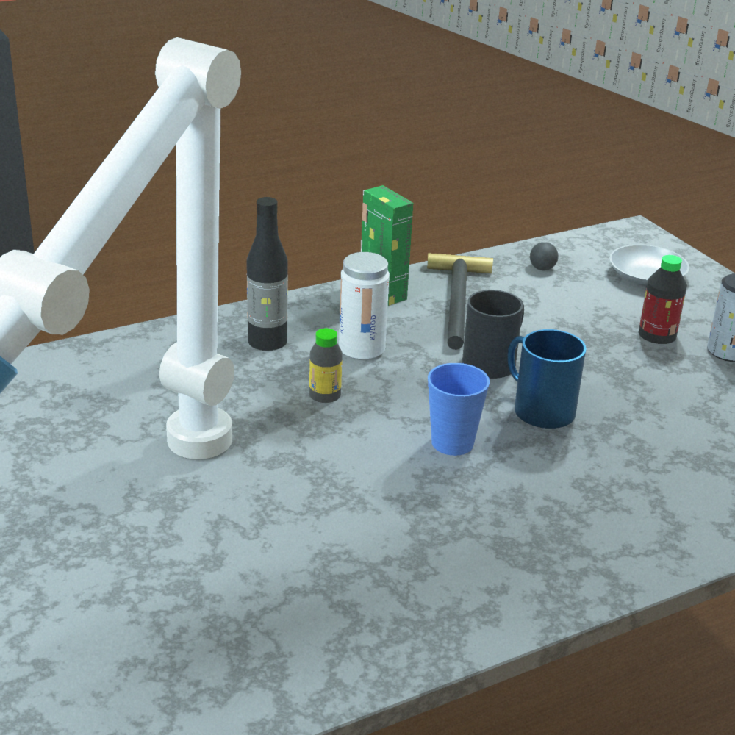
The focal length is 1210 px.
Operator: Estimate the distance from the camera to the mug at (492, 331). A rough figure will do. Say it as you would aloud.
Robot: Six feet
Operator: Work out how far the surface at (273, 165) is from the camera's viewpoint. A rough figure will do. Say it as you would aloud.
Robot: Fourteen feet
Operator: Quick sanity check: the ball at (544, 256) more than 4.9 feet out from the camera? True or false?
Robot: True
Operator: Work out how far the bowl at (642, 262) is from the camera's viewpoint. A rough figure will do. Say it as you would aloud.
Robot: Seven feet
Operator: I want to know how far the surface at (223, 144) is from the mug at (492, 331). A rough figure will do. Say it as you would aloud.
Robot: Nine feet
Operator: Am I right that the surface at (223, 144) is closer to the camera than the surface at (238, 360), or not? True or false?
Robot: False
